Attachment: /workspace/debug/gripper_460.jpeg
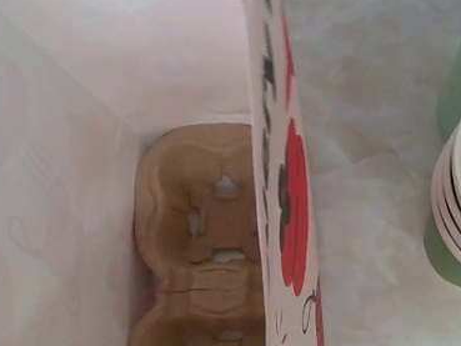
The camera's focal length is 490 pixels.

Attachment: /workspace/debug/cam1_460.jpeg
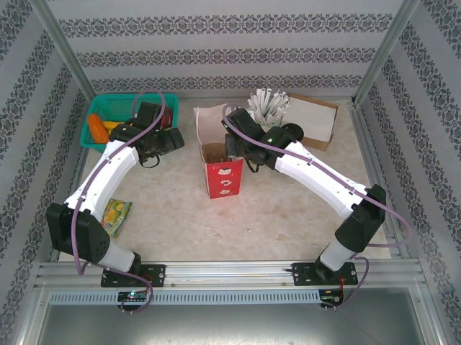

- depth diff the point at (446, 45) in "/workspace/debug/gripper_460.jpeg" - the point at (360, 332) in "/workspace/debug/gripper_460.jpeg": 6 cm.
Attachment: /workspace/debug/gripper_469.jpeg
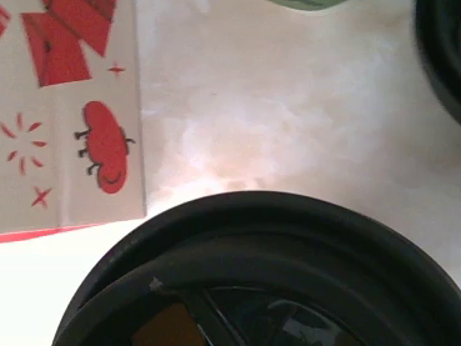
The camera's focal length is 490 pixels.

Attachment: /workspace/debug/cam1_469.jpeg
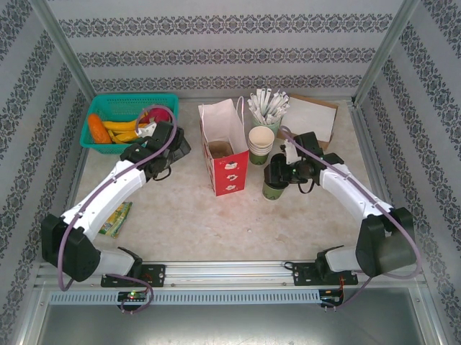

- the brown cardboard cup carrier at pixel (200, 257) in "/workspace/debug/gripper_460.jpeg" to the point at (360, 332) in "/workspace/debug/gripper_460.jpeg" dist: 12 cm.
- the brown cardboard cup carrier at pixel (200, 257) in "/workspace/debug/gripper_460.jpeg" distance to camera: 31 cm.
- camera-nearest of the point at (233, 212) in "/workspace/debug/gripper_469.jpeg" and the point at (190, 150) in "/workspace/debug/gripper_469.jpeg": The point at (233, 212) in "/workspace/debug/gripper_469.jpeg".
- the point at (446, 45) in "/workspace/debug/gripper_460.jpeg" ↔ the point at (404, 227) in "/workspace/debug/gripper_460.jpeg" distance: 15 cm.
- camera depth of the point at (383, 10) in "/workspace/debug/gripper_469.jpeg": 19 cm.
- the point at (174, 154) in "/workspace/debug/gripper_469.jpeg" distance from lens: 23 cm.
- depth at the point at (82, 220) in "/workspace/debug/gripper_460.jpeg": 25 cm.
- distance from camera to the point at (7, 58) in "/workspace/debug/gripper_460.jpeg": 21 cm.
